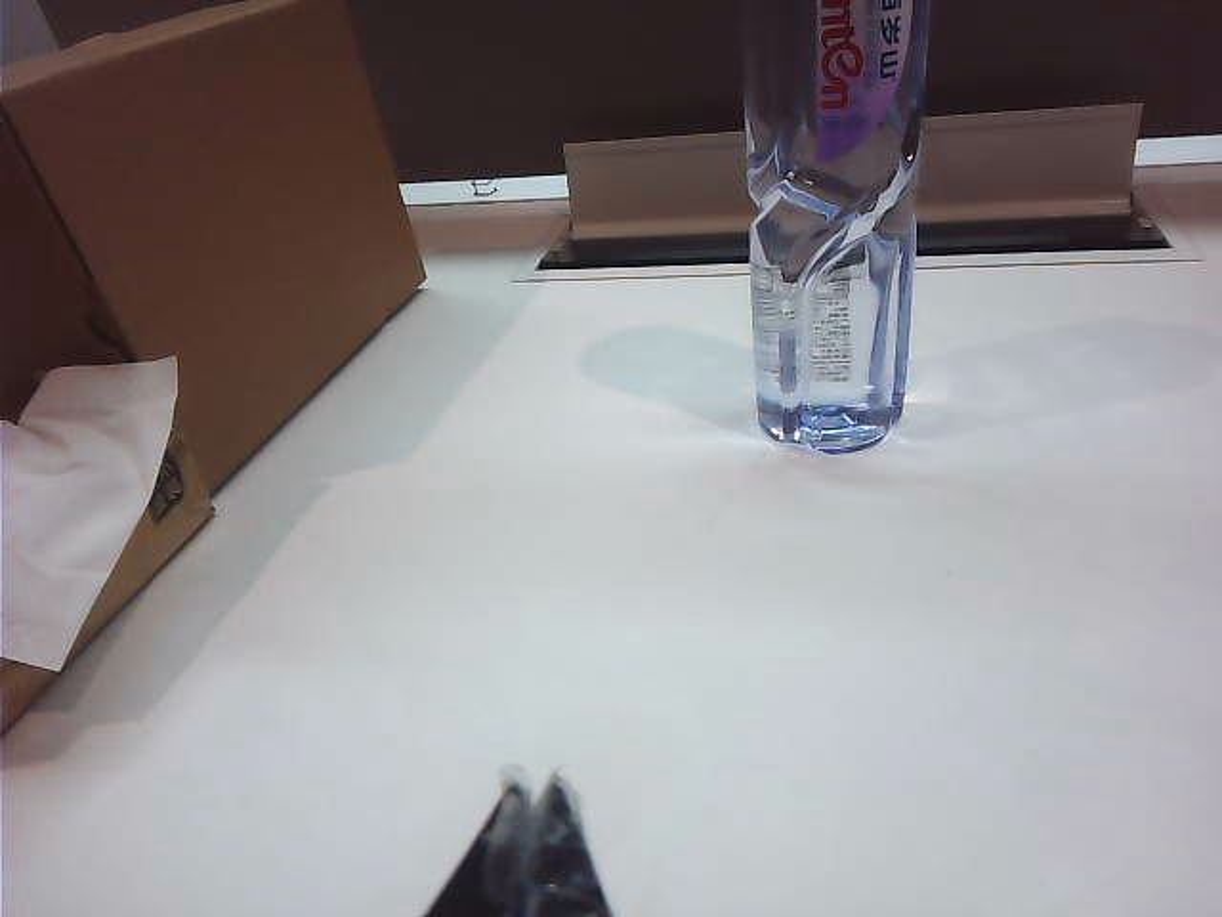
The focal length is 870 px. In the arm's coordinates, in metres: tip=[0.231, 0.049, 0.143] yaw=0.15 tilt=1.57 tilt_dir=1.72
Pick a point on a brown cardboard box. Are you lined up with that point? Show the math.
Brown cardboard box: pixel (205, 148)
Spot straight below the gripper: below the image
Offset right in the image ≈ -0.174 m
Offset up in the image ≈ 0.319 m
Image right, in the arm's axes = (cos(yaw), sin(yaw)) = (cos(0.15), sin(0.15)) = (0.989, 0.149)
Image up, in the arm's axes = (-sin(yaw), cos(yaw)) = (-0.149, 0.989)
Move = offset right · image right + offset up · image up = -0.174 · (0.989, 0.149) + 0.319 · (-0.149, 0.989) = (-0.220, 0.290) m
New position = tip + move = (0.231, 0.049) + (-0.220, 0.290) = (0.011, 0.339) m
Length of the move = √((-0.220)² + 0.290²) = 0.364 m
Lined up (within 0.02 m)? 0.364 ≥ 0.02, so no
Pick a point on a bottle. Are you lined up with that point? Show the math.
Bottle: pixel (833, 96)
Spot straight below the gripper: below the image
Offset right in the image ≈ 0.075 m
Offset up in the image ≈ 0.240 m
Image right, in the arm's axes = (cos(yaw), sin(yaw)) = (cos(0.15), sin(0.15)) = (0.989, 0.149)
Image up, in the arm's axes = (-sin(yaw), cos(yaw)) = (-0.149, 0.989)
Move = offset right · image right + offset up · image up = 0.075 · (0.989, 0.149) + 0.240 · (-0.149, 0.989) = (0.038, 0.249) m
New position = tip + move = (0.231, 0.049) + (0.038, 0.249) = (0.269, 0.298) m
Length of the move = √(0.038² + 0.249²) = 0.252 m
Lined up (within 0.02 m)? 0.252 ≥ 0.02, so no
